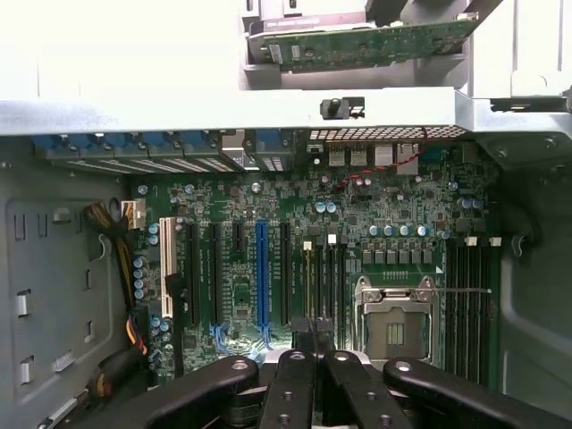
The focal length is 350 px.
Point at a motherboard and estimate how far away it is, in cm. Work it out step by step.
Location: (384, 254)
Opposite edges: (133, 265), (496, 265)
Apparent size = 496 − 133 = 363 px
Actual size ≈ 31.8 cm
Depth = focal length × actual size ÷ apparent size = 350 × 31.8 ÷ 363 = 30.7 cm
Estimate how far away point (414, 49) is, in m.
0.268
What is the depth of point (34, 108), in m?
0.159
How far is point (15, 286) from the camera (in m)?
0.190
